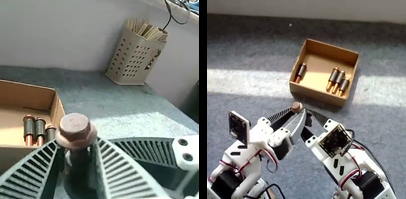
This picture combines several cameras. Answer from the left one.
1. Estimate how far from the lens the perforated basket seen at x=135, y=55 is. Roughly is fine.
Approximately 26 inches.
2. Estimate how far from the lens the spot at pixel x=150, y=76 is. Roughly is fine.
Approximately 35 inches.
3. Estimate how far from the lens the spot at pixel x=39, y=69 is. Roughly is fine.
Approximately 22 inches.
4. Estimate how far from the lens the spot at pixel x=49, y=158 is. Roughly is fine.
Approximately 4 inches.
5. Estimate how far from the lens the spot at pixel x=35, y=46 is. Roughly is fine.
Approximately 21 inches.
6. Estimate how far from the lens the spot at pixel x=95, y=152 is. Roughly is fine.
Approximately 4 inches.
